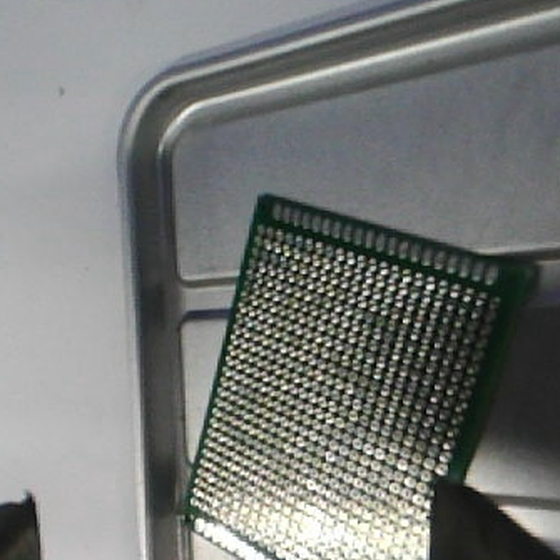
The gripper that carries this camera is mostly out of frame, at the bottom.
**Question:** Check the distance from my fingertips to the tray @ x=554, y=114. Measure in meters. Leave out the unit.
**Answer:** 0.09

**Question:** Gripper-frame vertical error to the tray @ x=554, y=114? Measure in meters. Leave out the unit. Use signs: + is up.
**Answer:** 0.06

